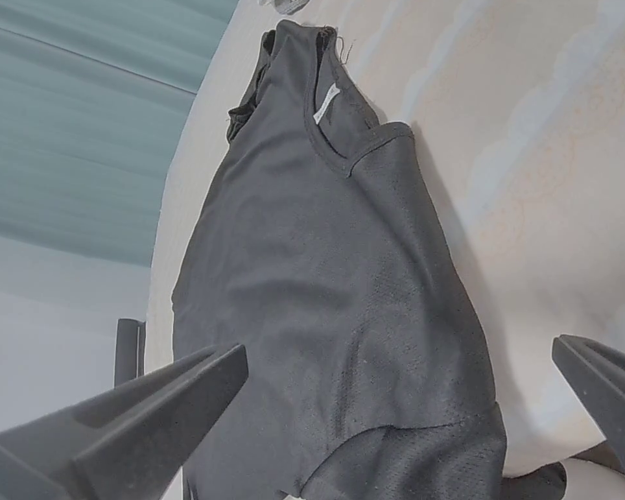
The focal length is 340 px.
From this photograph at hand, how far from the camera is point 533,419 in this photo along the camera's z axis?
3.85 inches

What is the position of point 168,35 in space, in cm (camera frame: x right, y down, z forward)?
(-75.7, -99.0, 142.0)

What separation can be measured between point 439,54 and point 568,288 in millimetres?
133

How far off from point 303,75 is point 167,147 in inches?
75.06

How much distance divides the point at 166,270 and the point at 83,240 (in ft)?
6.363

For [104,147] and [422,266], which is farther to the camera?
[104,147]

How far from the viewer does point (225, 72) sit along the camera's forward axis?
2.585 ft

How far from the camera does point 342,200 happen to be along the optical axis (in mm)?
198

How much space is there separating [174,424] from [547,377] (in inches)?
4.32

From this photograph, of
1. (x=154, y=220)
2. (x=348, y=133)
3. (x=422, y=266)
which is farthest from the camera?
(x=154, y=220)

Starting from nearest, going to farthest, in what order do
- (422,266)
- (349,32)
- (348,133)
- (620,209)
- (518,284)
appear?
1. (620,209)
2. (518,284)
3. (422,266)
4. (348,133)
5. (349,32)

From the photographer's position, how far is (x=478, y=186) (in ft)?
0.401

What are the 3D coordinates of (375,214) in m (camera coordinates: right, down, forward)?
(0.031, -0.018, 0.168)

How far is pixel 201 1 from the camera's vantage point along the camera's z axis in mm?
1321

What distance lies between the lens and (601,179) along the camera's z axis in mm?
79

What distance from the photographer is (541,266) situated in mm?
98

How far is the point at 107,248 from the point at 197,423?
9.362ft

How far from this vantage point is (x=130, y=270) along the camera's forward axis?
8.737 feet

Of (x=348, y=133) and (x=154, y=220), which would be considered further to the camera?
(x=154, y=220)

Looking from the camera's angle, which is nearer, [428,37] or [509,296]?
[509,296]

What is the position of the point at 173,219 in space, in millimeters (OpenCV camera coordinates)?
(-424, -80, 1019)

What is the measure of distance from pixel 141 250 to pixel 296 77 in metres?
2.659

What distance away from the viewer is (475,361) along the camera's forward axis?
11.5cm
